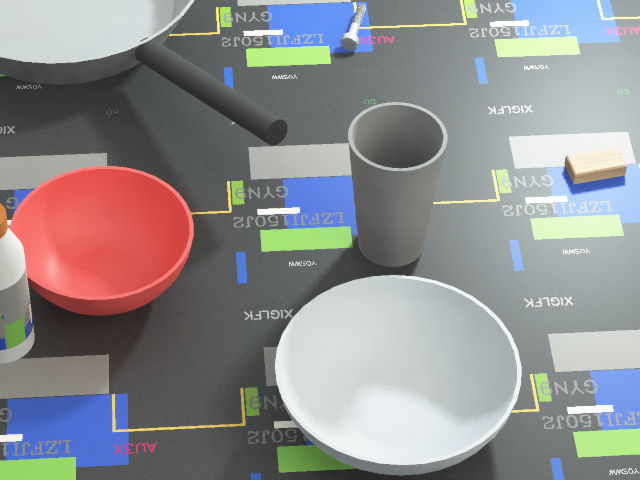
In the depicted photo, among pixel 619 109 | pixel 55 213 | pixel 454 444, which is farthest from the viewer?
pixel 619 109

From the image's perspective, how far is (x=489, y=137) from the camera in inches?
67.02

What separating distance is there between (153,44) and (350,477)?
1.417ft

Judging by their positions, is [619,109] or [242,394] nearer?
[242,394]

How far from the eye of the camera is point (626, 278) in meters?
1.599

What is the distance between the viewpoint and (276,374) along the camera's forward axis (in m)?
1.464

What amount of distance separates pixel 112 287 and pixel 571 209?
0.365m

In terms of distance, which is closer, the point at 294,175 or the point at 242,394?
the point at 242,394

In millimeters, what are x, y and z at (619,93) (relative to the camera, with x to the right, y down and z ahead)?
(248, -122, 1741)

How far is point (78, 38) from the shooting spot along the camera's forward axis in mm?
1770

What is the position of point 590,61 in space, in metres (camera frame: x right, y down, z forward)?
(0.228, -0.150, 1.768)

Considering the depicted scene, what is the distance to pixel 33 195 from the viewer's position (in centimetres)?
157.8

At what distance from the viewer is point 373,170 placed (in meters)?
1.519

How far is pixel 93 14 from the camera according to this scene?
179.2cm

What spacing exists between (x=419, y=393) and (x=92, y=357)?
0.789ft

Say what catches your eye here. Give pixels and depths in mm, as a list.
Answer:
- cup [395, 192]: 1532 mm
- bolt [351, 36]: 1761 mm

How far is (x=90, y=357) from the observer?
5.040 feet

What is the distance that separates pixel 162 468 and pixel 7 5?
0.514m
